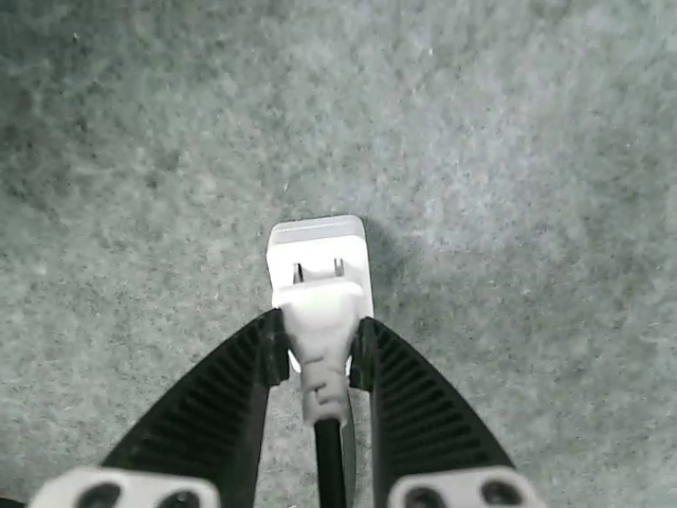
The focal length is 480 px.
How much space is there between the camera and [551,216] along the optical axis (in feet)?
0.500

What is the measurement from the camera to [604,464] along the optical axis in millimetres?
200

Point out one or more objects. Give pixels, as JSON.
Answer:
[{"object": "black cord", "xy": [330, 461]}]

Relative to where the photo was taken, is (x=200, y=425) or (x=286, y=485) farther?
(x=286, y=485)

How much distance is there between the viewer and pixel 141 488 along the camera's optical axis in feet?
0.236

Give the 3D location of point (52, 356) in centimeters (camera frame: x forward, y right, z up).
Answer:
(17.5, -10.8, -3.7)

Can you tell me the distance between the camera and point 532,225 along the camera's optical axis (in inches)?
6.06

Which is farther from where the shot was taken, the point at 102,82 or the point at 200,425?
the point at 102,82

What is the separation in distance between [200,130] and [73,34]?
1.59 inches

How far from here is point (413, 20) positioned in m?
0.128

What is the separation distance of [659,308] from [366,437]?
11.7cm

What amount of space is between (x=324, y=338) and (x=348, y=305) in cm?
1.1

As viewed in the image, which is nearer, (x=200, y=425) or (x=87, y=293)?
(x=200, y=425)

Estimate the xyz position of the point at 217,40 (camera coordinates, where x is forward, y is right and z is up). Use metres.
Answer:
(0.130, -0.036, 0.058)

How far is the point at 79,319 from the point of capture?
16.8cm

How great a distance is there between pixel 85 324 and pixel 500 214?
0.484ft

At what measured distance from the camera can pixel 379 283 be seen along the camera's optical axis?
0.533ft

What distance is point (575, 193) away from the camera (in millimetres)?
149
